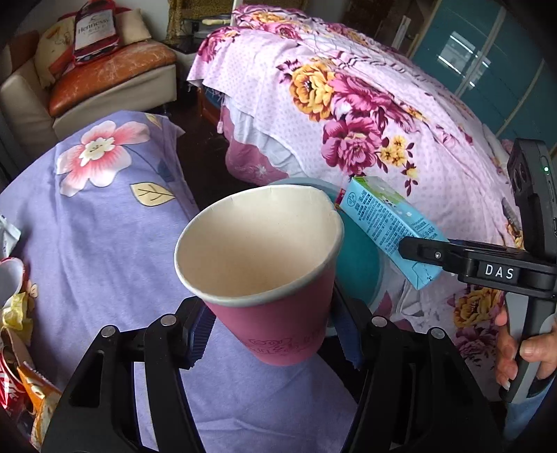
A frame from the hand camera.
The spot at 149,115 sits 11.5 in from the camera.
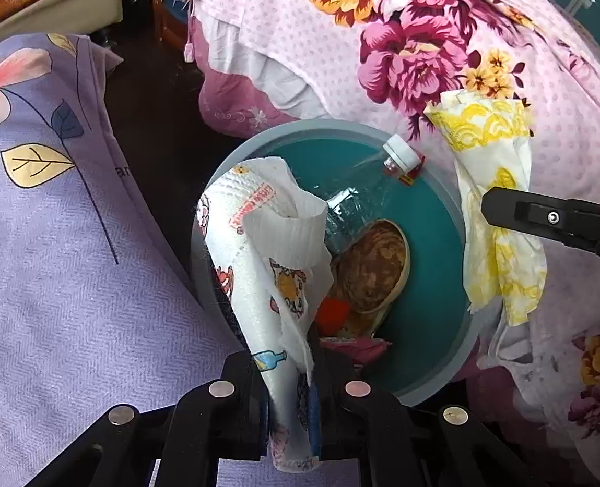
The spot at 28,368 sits 3.9 in from the camera.
